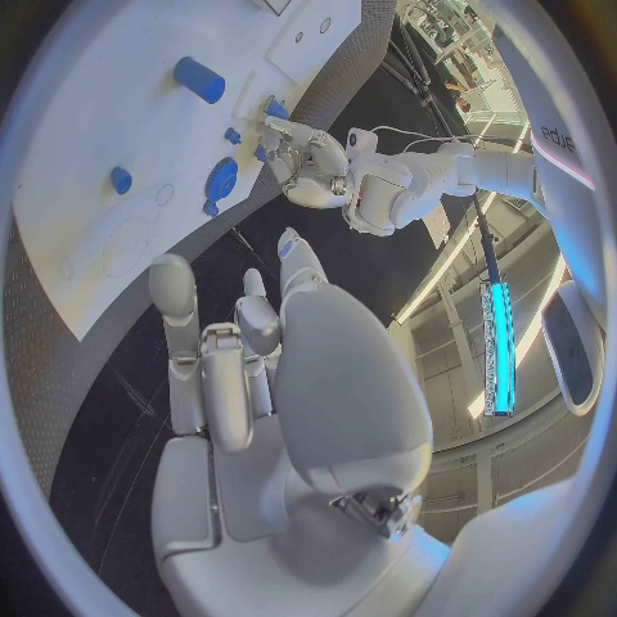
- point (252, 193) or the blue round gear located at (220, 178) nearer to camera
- the blue round gear located at (220, 178)
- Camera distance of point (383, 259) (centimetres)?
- 109.7 cm
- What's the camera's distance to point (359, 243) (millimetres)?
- 1069 mm
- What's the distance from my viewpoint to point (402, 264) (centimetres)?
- 110.2 cm
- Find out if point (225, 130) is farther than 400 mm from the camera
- no
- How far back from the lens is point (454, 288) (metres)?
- 2.743 m
